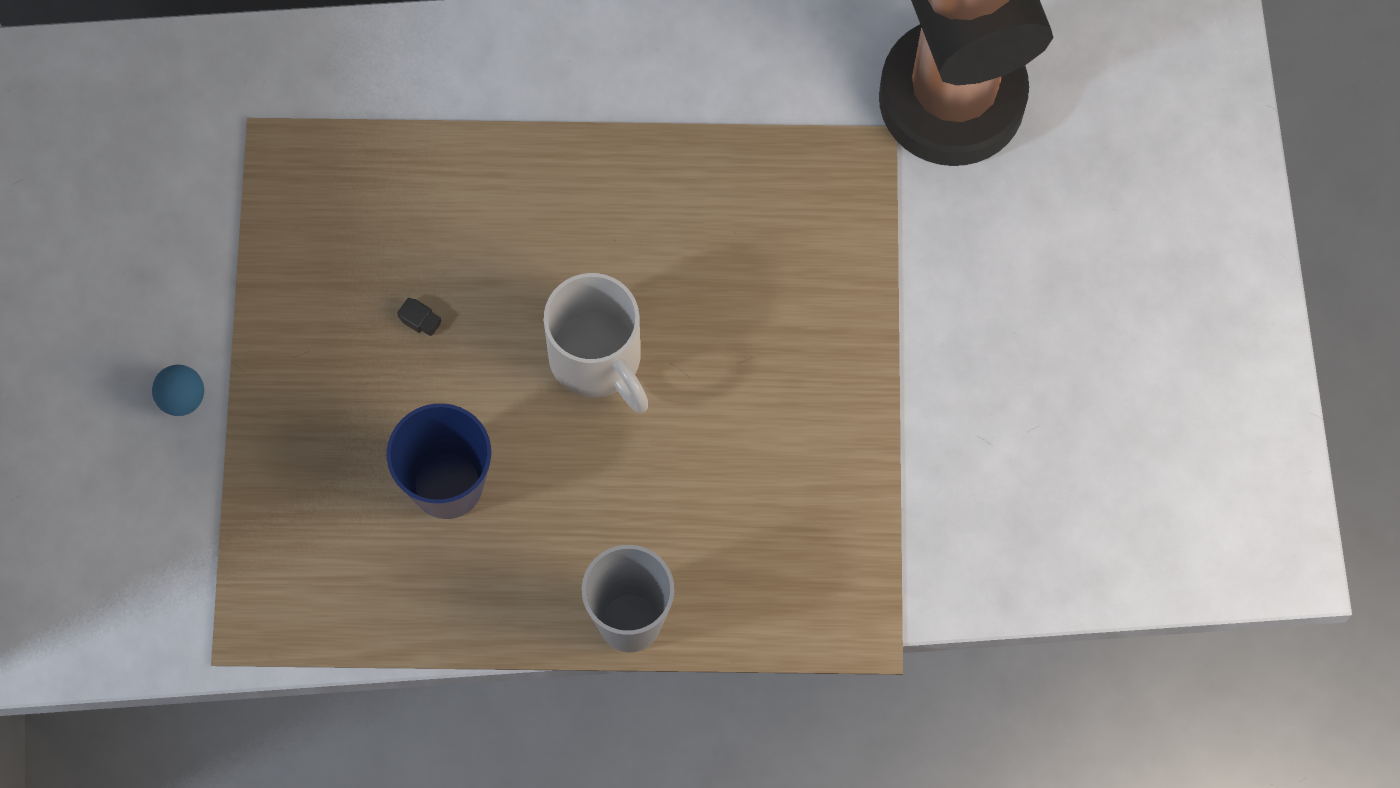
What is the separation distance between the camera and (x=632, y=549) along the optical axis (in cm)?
209.1

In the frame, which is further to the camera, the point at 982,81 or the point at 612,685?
the point at 612,685

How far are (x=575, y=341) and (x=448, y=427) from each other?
0.13 meters

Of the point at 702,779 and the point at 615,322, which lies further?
the point at 702,779

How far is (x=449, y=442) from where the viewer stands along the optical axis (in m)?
2.19

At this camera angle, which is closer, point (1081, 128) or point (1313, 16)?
point (1081, 128)

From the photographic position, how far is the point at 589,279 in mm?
2179

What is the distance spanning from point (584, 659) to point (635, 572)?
85mm

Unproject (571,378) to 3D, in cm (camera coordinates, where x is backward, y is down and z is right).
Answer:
(-219.9, -1.2, -9.8)

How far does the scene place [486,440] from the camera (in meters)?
2.13

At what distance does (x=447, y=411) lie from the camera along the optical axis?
2145 mm

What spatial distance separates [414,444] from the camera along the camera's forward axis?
217.4 cm

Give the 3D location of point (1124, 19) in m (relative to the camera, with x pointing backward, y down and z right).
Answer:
(-2.339, -0.305, 0.346)

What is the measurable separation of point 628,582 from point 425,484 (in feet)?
0.59

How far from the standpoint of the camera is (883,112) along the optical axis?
2.29 m

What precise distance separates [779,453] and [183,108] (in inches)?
21.97

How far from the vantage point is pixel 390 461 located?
6.976 ft
